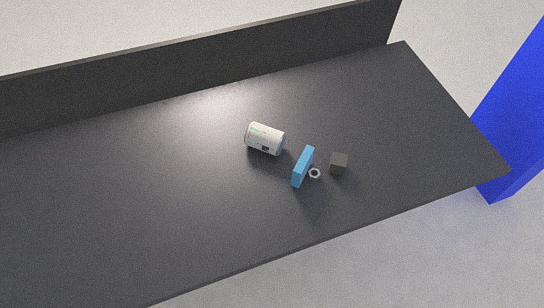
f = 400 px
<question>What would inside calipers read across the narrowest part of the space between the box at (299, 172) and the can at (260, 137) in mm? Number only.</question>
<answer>71</answer>
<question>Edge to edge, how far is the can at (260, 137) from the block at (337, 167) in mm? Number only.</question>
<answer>146</answer>
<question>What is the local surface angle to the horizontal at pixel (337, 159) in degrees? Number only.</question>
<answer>0</answer>
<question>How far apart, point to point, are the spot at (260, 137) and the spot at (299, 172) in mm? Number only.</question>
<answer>165</answer>
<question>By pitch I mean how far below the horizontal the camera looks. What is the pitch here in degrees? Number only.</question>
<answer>56</answer>
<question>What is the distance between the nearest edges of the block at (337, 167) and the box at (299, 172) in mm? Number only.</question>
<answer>53</answer>
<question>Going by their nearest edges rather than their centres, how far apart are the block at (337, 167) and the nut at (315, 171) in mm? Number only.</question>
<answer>30</answer>
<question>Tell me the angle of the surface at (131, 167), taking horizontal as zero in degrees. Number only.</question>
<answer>0</answer>
